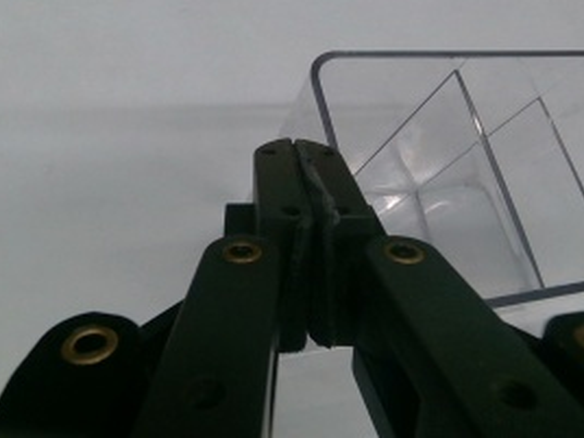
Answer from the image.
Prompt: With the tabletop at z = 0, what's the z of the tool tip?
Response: about 8.2 centimetres

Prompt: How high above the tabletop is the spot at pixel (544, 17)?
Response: about 0.0 centimetres

